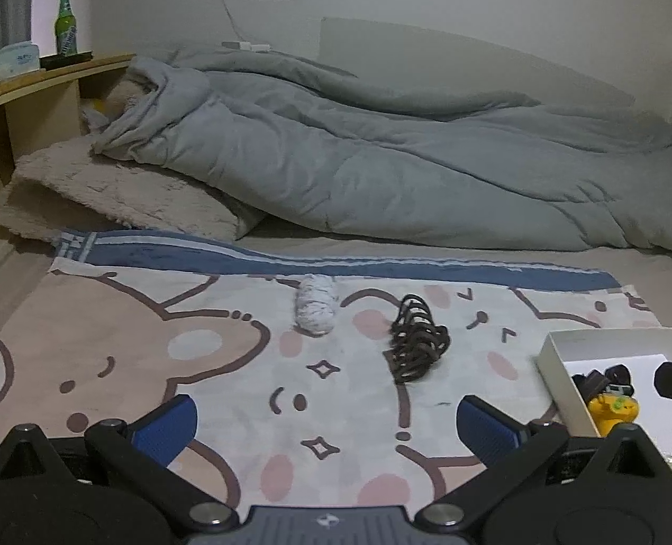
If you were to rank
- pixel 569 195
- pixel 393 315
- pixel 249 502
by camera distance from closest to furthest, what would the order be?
pixel 249 502 → pixel 393 315 → pixel 569 195

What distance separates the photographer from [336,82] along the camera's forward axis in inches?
33.24

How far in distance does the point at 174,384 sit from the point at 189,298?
140 millimetres

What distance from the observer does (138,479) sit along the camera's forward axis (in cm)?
6.4

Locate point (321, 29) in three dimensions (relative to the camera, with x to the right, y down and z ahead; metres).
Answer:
(-0.036, -0.709, 0.993)

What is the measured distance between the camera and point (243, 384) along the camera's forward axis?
397 mm

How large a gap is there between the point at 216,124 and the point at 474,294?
47.9 cm

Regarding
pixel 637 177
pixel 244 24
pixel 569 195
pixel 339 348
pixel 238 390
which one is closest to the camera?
pixel 238 390

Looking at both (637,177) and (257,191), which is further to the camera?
(637,177)

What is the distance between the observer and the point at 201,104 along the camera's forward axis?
1.975 feet

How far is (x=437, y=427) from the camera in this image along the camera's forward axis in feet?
1.20

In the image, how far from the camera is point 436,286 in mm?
533

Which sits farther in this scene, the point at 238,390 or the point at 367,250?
the point at 367,250

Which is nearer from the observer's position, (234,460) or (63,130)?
(234,460)

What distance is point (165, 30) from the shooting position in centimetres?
95.3

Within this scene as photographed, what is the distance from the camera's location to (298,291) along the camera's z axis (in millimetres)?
522

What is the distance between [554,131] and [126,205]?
1.02 metres

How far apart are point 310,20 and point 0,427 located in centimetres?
116.5

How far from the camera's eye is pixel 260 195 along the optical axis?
2.077ft

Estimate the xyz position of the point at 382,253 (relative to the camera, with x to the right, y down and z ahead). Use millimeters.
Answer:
(80, -33, 673)

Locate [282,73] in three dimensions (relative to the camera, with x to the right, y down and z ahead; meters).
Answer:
(-0.116, -0.451, 0.804)

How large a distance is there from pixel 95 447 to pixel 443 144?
0.79 m

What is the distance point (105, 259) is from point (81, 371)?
0.687 feet
